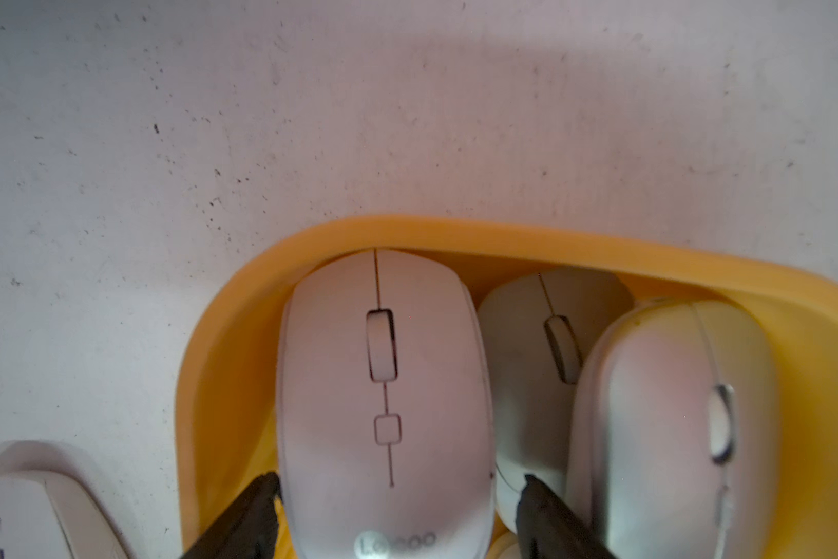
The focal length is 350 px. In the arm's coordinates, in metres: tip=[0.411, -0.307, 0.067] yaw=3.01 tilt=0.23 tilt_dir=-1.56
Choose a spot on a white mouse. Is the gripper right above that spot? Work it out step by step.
White mouse: pixel (677, 427)
Spot straight below the gripper: (395, 498)
Offset right in the picture ≈ 0.065 m
Offset up in the picture ≈ 0.027 m
Picture right, in the arm's axes = (cos(yaw), sin(yaw)) = (cos(3.01), sin(3.01)) = (-0.991, 0.131)
Picture up, in the arm's axes = (-sin(yaw), cos(yaw)) = (-0.131, -0.991)
Move = offset right × picture right + offset up × picture up = 0.065 × (-0.991, 0.131) + 0.027 × (-0.131, -0.991) = (-0.068, -0.018) m
Goal = tip + move = (0.411, -0.307) + (-0.068, -0.018) = (0.343, -0.325) m
Distance to move = √((-0.068)² + (-0.018)²) = 0.070 m
Lined up (within 0.02 m)? 0.070 ≥ 0.02, so no
